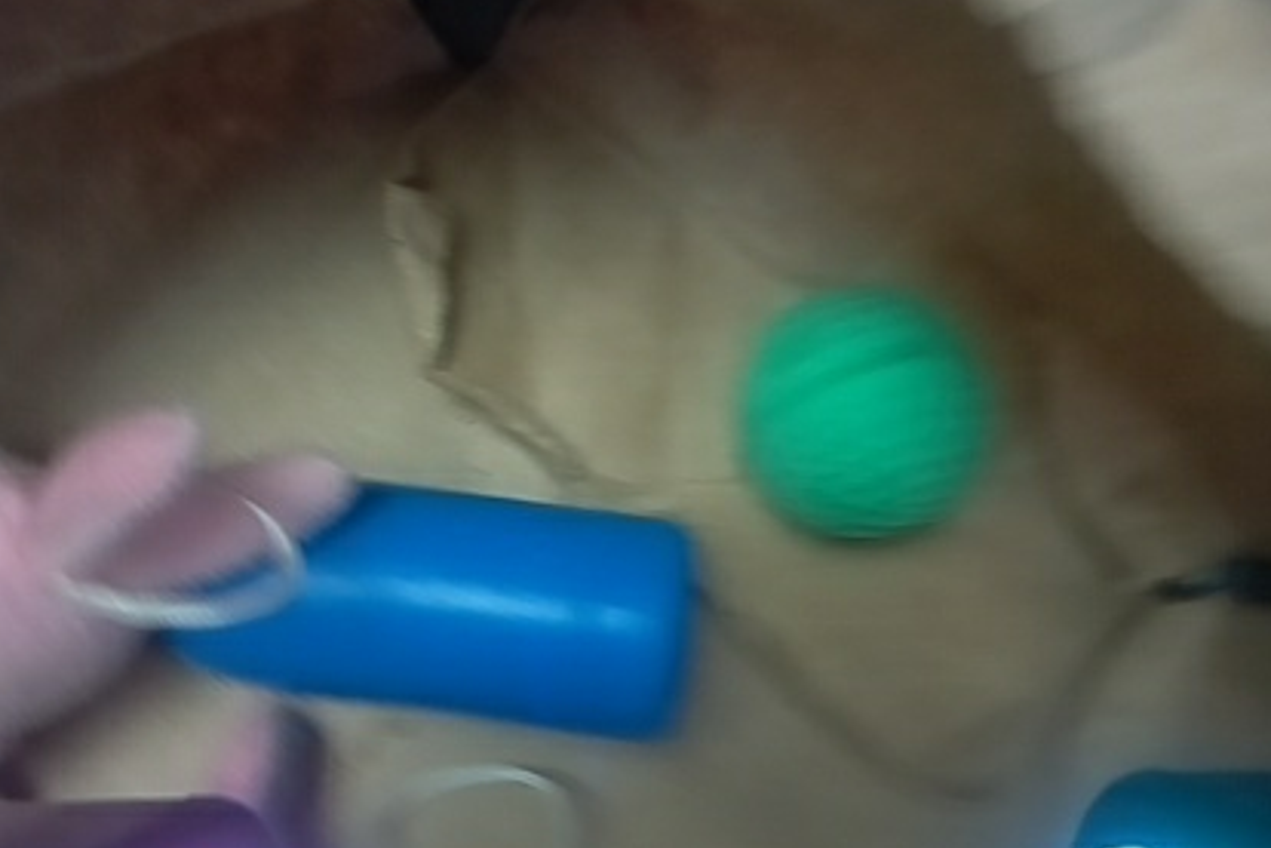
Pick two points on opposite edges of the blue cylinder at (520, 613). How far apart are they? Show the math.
Physical size ≈ 5.9 cm
Edges: (242, 573), (692, 638)
Size in pixels = √((692 - 242)² + (638 - 573)²) = 455 px
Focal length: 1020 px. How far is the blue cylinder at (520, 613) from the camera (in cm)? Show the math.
Depth = focal length × physical size / size in pixels = 1020 × 5.9 / 455 = 13.2 cm
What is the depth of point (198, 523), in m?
0.12
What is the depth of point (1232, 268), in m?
0.07
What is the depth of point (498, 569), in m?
0.14
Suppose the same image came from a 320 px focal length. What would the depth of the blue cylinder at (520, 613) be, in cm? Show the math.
Depth = focal length × physical size / size in pixels = 320 × 5.9 / 455 = 4.1 cm
